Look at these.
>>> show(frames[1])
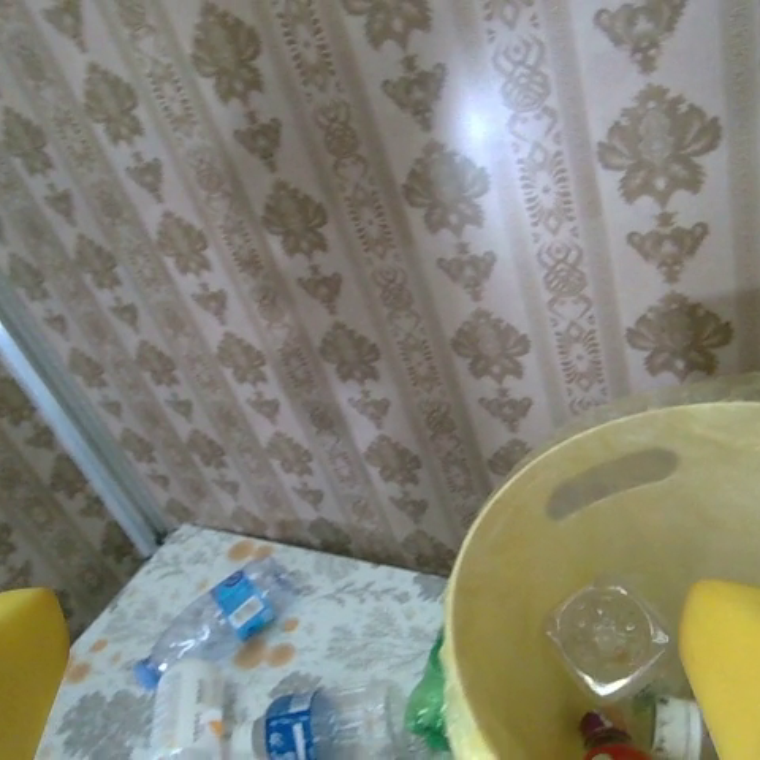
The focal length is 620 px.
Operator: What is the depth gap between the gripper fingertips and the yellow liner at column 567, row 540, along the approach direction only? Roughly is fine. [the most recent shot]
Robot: 25 cm
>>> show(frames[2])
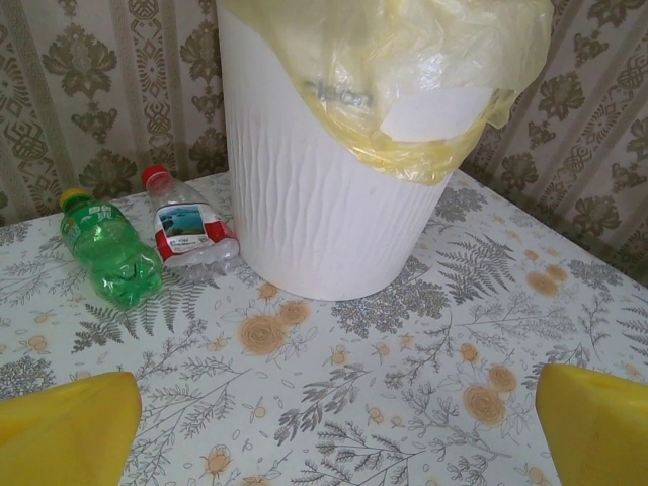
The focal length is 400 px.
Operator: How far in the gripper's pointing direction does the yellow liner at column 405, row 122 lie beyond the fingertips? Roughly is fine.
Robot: 21 cm
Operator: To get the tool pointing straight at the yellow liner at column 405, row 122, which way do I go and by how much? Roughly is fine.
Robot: right by 5 cm and up by 3 cm
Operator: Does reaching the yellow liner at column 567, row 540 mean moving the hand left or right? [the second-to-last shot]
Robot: right
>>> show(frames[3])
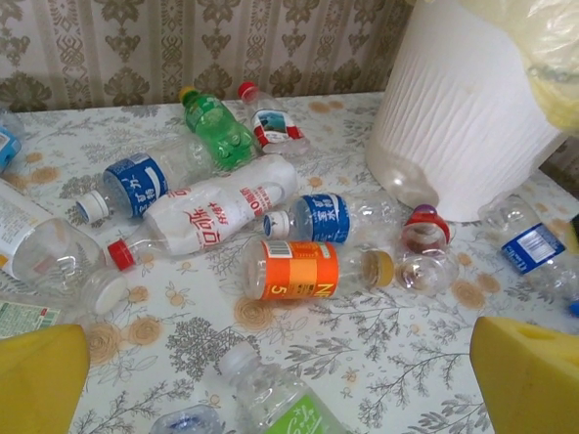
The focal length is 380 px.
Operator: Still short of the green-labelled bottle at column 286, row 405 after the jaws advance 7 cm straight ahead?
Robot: yes
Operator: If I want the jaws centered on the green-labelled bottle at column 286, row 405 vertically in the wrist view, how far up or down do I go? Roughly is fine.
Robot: down by 18 cm
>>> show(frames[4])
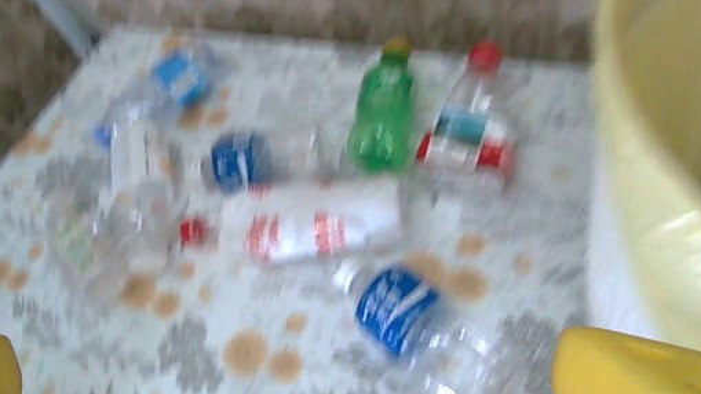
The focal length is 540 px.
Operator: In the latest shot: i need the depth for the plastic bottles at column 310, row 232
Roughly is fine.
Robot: 50 cm
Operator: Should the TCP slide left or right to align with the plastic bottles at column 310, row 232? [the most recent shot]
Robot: right
